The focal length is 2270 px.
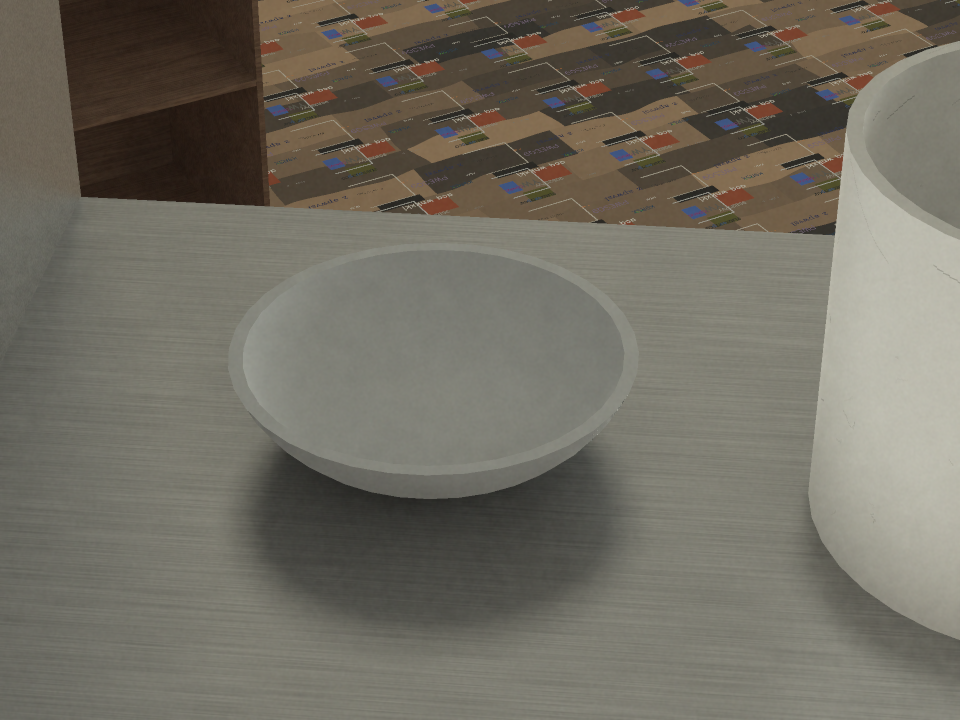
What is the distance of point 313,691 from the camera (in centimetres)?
41.6

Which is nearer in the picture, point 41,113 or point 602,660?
point 602,660

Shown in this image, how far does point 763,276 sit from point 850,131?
4.65 inches

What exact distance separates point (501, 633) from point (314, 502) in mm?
55

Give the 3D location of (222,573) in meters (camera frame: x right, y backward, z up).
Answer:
(-0.050, -0.443, -0.042)

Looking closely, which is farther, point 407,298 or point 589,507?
point 407,298

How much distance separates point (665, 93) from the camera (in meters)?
2.967

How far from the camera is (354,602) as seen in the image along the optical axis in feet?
1.431

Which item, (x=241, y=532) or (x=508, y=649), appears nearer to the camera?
(x=508, y=649)

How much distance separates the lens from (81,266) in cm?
53.5

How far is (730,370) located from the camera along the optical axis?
50.0 cm

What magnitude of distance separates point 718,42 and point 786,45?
0.301ft

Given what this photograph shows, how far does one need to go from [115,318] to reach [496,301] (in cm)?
8.8

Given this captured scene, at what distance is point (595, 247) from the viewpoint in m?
0.543

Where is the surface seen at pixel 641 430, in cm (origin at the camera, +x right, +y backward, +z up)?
(3.4, -48.2, -1.5)

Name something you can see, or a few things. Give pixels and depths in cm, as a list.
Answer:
- bowl [433,367]: 49.4 cm

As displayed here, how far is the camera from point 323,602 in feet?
1.430

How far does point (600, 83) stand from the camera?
2.990 m
